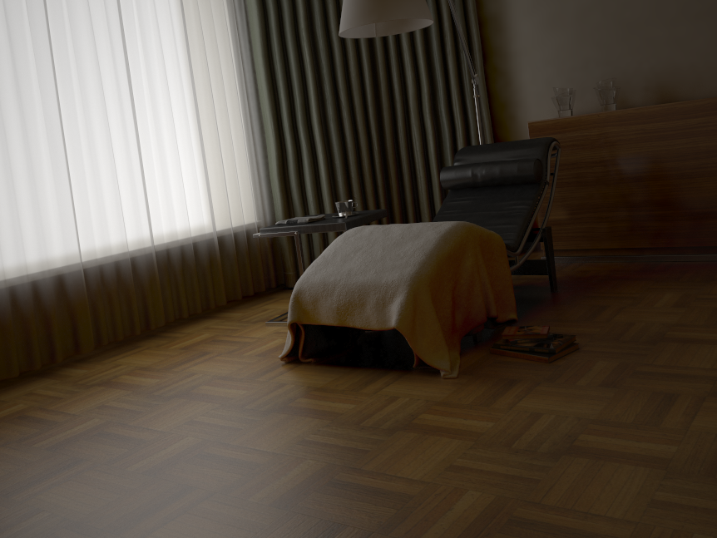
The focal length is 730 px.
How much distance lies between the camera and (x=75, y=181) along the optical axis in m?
3.67

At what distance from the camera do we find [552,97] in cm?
450

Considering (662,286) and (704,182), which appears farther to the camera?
(704,182)

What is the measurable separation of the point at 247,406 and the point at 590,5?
3.42 m

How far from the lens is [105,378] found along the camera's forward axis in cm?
333

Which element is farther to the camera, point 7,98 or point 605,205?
point 605,205

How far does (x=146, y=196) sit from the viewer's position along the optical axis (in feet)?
13.1

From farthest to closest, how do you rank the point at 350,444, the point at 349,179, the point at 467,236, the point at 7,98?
1. the point at 349,179
2. the point at 7,98
3. the point at 467,236
4. the point at 350,444

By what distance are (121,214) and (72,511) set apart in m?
2.07

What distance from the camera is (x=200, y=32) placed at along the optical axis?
4.29m

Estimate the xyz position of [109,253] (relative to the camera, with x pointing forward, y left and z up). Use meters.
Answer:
(3.80, 1.29, 0.08)

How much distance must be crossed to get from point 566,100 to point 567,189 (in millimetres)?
550

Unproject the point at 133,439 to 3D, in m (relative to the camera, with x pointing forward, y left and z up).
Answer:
(2.54, 0.76, -0.57)

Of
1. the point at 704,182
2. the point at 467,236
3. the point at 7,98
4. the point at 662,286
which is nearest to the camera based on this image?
the point at 467,236

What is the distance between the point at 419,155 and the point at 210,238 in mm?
1509

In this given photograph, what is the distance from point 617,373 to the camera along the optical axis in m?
2.56

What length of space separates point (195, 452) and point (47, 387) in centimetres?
128

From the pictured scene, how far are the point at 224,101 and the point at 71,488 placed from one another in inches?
110

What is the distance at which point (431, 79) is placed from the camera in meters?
4.88

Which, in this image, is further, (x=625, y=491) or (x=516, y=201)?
(x=516, y=201)

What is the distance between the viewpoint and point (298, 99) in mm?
4651

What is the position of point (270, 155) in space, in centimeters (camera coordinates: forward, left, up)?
(473, 57, 74)

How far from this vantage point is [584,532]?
164 centimetres
